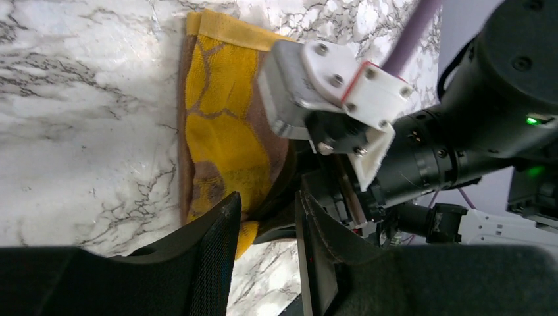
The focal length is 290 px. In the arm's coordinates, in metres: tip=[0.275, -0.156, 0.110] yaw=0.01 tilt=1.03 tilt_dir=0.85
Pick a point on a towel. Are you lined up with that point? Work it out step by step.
Towel: pixel (233, 151)
Going straight down, the gripper lands at: (171, 170)
Gap right in the picture ≈ 0.047 m
Gap up in the picture ≈ 0.011 m
Picture right, in the arm's axes = (cos(yaw), sin(yaw)) = (cos(0.01), sin(0.01)) = (1.000, 0.010)
Picture up, in the arm's axes = (-sin(yaw), cos(yaw)) = (-0.010, 1.000)
Move = gap right × picture right + gap up × picture up = 0.047 × (1.000, 0.010) + 0.011 × (-0.010, 1.000) = (0.047, 0.011) m
Goal = tip + move = (0.275, -0.156) + (0.047, 0.011) = (0.322, -0.145) m
Distance to move = √(0.047² + 0.011²) = 0.048 m
Lined up (within 0.02 m)? 0.048 ≥ 0.02, so no
